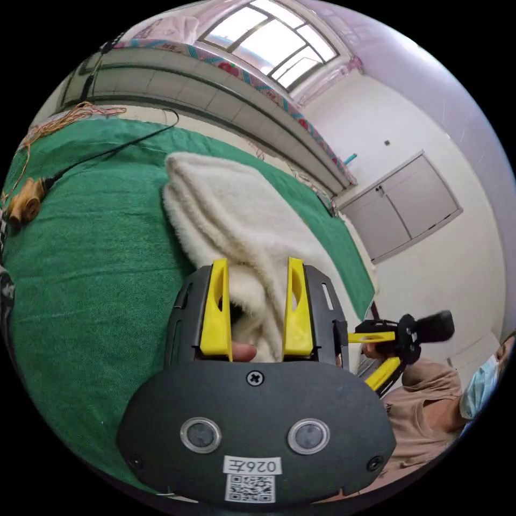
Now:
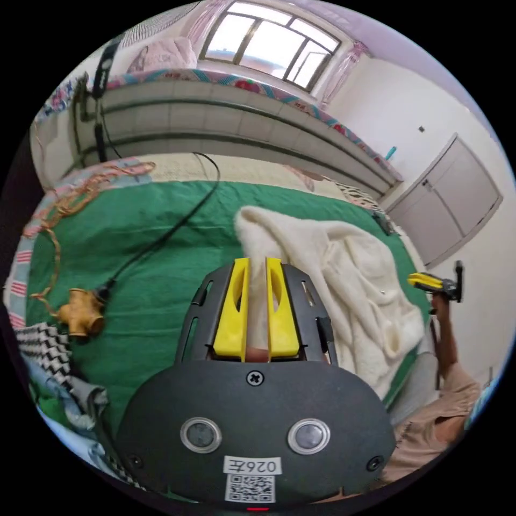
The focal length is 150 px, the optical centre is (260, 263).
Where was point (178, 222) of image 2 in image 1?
[132, 141]
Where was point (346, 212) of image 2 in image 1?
[291, 183]
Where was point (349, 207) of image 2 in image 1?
[294, 181]
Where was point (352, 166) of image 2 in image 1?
[309, 162]
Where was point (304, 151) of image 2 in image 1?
[265, 137]
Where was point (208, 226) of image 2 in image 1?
[156, 149]
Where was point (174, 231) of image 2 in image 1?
[126, 146]
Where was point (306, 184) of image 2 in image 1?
[257, 154]
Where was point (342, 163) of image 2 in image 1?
[299, 156]
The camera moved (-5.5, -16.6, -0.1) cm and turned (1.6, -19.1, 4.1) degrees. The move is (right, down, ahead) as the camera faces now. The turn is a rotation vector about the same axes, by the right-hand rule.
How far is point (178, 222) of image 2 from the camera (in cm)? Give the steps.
Same point in image 1: (132, 141)
Lens distortion: too large to triangulate
Depth ≈ 29.4 cm
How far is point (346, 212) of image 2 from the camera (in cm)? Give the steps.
Same point in image 1: (291, 183)
Lens distortion: too large to triangulate
Depth ≈ 60.7 cm
